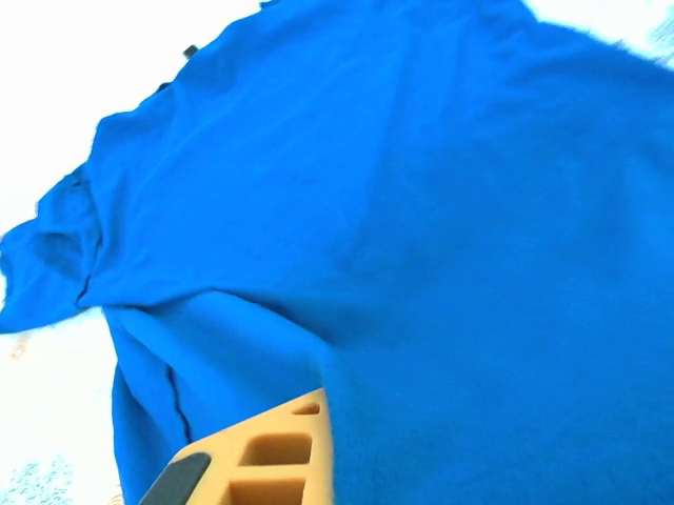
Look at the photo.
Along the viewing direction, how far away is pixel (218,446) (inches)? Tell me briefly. Roughly 2.6 in.
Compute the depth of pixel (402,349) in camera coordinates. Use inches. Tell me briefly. 8.9 in.
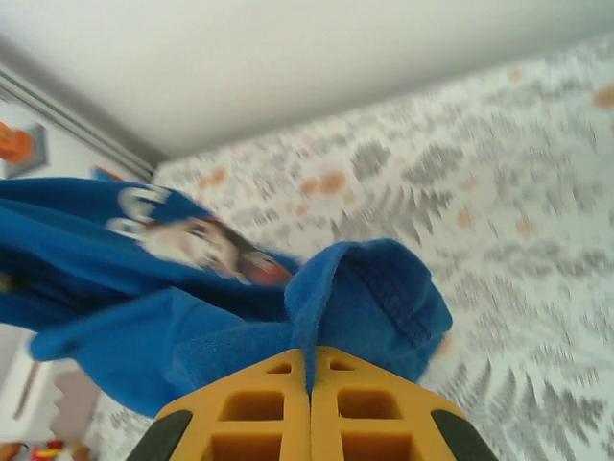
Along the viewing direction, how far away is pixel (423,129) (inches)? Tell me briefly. Roughly 19.1 in.
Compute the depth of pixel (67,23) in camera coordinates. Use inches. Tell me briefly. 23.2 in.
